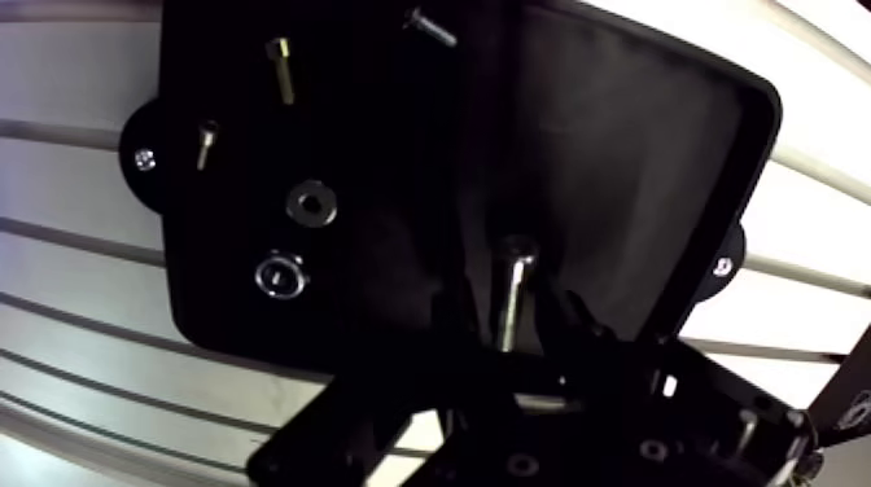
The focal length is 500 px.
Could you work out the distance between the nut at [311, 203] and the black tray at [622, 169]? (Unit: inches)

4 inches

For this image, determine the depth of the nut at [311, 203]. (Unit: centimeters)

16 centimeters

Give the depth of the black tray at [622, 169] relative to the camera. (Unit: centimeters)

16 centimeters

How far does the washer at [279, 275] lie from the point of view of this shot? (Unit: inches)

7 inches

